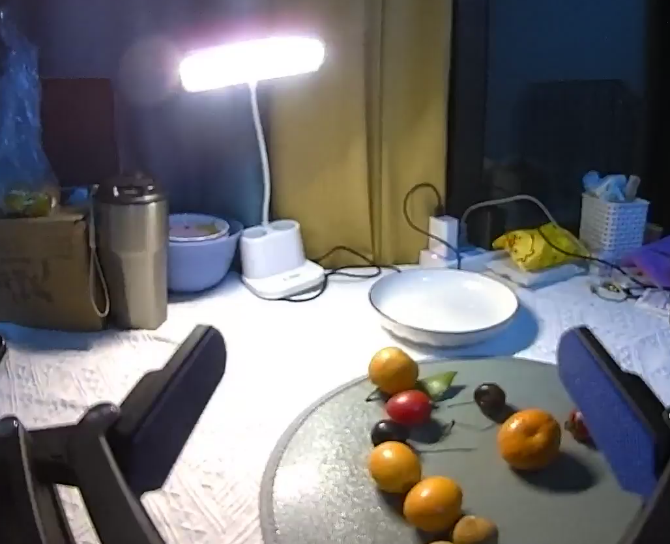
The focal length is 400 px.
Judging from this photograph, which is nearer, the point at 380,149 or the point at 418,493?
the point at 418,493

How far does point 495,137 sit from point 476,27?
8.27 inches

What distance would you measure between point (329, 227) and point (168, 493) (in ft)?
1.51

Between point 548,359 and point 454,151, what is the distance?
1.350ft

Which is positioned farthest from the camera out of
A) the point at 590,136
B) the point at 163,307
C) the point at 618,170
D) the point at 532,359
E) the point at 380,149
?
the point at 618,170

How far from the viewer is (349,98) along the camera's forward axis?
1.664ft

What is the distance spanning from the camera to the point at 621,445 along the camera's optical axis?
0.07 meters

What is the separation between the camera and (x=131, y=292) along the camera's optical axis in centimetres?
40.0

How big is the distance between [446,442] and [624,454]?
23.0cm

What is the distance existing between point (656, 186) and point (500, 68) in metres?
0.70

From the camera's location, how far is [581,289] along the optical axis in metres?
0.51

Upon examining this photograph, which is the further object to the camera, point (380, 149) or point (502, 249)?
point (502, 249)

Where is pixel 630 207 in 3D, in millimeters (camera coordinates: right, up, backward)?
(491, 95, -528)

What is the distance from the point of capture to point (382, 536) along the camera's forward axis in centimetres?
20.3

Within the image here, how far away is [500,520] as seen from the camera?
0.661 feet

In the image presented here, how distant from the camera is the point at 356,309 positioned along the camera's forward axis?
506 millimetres

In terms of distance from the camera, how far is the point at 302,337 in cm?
43.9

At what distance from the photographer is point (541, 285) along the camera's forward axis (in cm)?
53.6

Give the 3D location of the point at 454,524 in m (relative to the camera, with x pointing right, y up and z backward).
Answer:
(0.066, -0.160, -0.204)

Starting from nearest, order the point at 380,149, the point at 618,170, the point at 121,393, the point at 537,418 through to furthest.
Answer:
the point at 537,418, the point at 121,393, the point at 380,149, the point at 618,170

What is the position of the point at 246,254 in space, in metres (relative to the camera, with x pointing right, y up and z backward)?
(-0.123, 0.023, -0.548)

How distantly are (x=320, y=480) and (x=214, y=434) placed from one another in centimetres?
9.5

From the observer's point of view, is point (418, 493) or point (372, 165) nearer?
point (418, 493)
